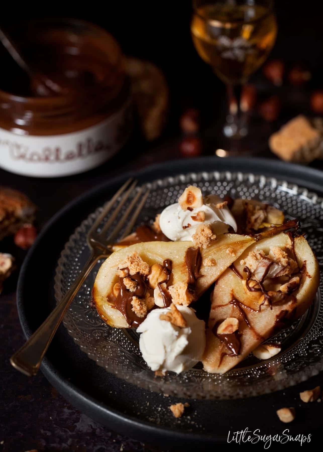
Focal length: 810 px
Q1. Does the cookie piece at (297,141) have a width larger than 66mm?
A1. Nope.

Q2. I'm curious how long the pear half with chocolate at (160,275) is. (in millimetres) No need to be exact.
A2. 106

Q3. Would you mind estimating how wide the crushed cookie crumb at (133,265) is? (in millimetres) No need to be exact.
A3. 13

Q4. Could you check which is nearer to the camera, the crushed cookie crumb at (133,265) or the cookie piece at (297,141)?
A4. crushed cookie crumb

